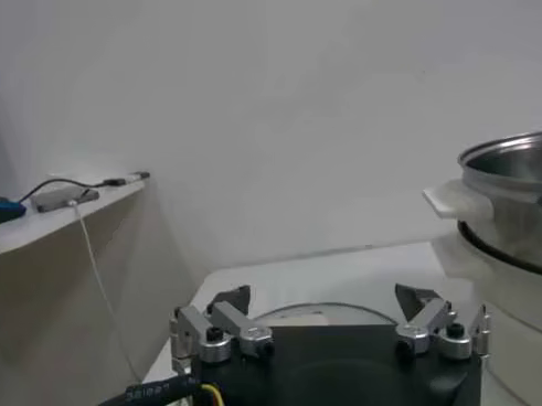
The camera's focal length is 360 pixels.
What's the depth of point (397, 270) in this frame? Answer in a sentence.
From the lens, point (397, 270) is about 61 cm away.
I wonder if point (319, 116) is further away from the camera than point (52, 282). (yes/no)
No.
please estimate depth for point (476, 119)
Answer in a sentence.
The distance between the lens and point (476, 119) is 63 cm.
How far from point (319, 116) is point (166, 249)? Answer in a sentence.
Point (166, 249) and point (319, 116) sit about 41 cm from each other.
Give me the depth of point (19, 118). Answer in a sentence.
The photo places point (19, 118) at a depth of 73 cm.
What's the distance from my viewpoint to point (66, 312)? Answer in a sentence.
From the viewpoint of this photo, point (66, 312) is 83 cm away.
